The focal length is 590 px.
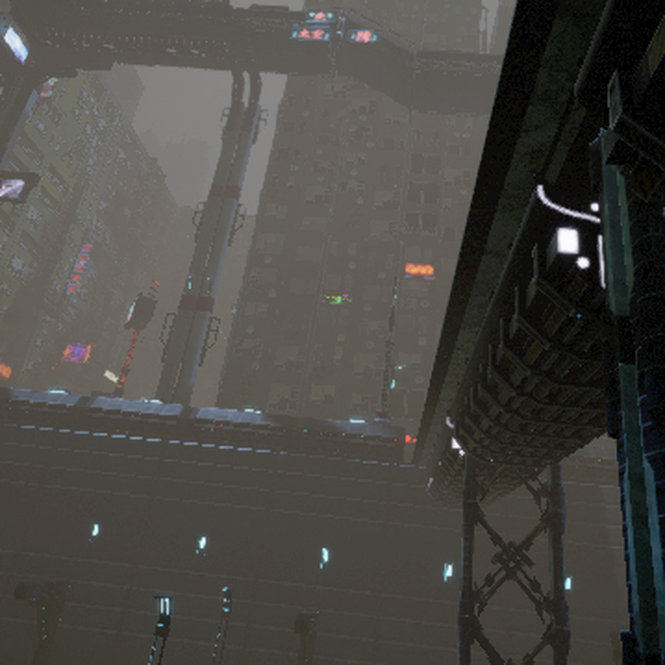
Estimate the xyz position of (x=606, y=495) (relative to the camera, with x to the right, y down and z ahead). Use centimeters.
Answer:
(1394, 813, 2984)

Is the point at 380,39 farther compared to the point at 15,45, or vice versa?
the point at 15,45

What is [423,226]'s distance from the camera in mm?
47580

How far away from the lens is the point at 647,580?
5.09 meters

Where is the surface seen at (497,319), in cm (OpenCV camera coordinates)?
(314, -27, 1099)

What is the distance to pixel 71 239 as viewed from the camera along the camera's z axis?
74.5 meters

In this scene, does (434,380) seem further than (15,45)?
No

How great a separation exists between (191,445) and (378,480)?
10052mm

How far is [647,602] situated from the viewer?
5.04 metres

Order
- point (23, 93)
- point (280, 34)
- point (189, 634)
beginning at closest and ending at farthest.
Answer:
point (189, 634) → point (280, 34) → point (23, 93)

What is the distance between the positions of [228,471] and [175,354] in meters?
10.4

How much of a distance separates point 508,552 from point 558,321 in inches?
447

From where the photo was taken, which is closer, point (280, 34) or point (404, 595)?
point (404, 595)

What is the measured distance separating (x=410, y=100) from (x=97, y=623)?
122 ft

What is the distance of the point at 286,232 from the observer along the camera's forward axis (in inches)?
1903

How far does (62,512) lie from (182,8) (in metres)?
34.2

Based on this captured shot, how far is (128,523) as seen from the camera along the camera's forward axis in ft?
104

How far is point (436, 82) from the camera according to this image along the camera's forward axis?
132 feet

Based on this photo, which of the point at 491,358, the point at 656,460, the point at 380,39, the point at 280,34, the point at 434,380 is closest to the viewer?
the point at 656,460

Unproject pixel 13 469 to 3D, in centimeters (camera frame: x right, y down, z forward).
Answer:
(-1646, 696, 3311)

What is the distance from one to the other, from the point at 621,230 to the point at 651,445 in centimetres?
252

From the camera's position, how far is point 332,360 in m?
44.1

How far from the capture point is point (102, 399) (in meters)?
35.1
